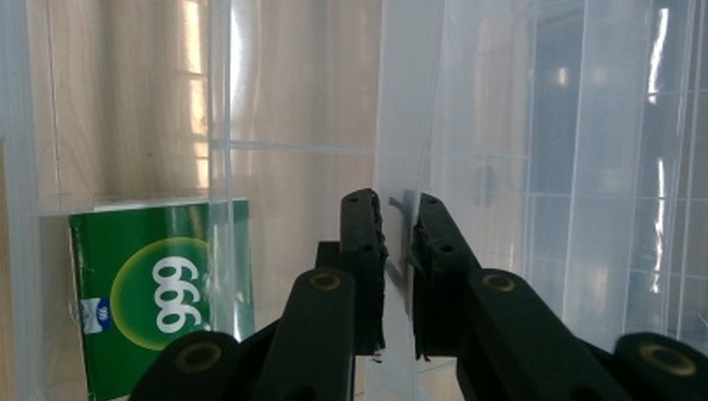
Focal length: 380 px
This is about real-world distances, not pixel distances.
### Distance from the point at column 136, row 340 to the point at column 107, row 60? Roughly is fine.
16 cm.

### Report the depth value at the point at column 60, row 107. Roughly is fine.
21 cm.

### What distance is there between the point at column 447, row 285 and the point at column 89, row 265? Roughly is fine.
15 cm.

### Any idea how far the point at column 30, row 112 is from the point at column 6, row 163? Roughly is fine.
3 cm.

### The point at column 136, row 340 is how far from the camera? Roughly is fine.
17 cm.

### What's the depth to the point at column 447, row 285? Roughly is fine.
8 cm.

